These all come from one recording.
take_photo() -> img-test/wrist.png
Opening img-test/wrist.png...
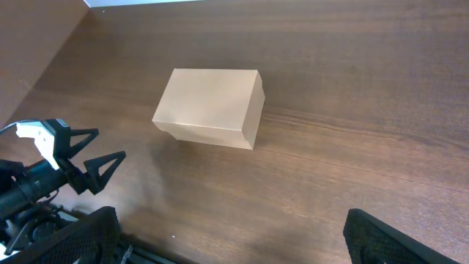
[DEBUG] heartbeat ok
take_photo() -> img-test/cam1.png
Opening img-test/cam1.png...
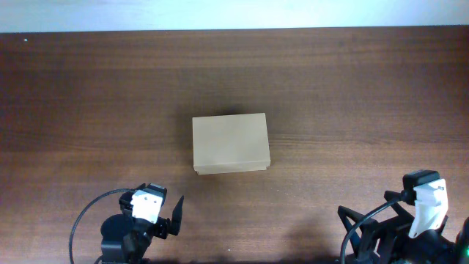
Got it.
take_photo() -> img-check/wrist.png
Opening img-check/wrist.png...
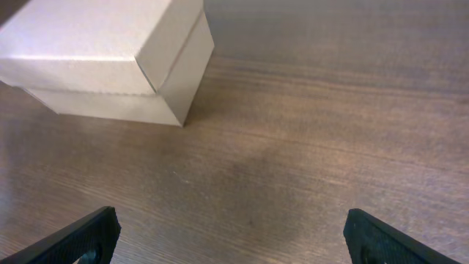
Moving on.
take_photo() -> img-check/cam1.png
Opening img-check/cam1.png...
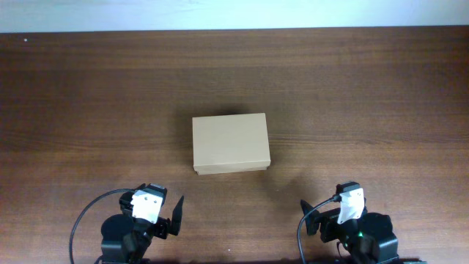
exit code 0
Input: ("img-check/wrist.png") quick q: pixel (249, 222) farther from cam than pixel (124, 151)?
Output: nope
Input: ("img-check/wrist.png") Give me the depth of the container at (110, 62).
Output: 0.189 meters
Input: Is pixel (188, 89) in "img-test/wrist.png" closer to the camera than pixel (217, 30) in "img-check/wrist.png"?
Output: nope
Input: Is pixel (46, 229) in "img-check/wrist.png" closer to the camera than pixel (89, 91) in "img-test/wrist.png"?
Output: yep
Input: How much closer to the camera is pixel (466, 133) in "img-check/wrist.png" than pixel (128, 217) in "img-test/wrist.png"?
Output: 0.313 meters
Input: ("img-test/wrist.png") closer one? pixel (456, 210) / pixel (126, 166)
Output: pixel (456, 210)
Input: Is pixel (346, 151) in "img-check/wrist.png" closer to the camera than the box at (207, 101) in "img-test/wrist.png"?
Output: yep
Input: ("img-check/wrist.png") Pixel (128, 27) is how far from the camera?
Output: 0.203 meters
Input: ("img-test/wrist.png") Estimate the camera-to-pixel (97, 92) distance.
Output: 0.741 meters
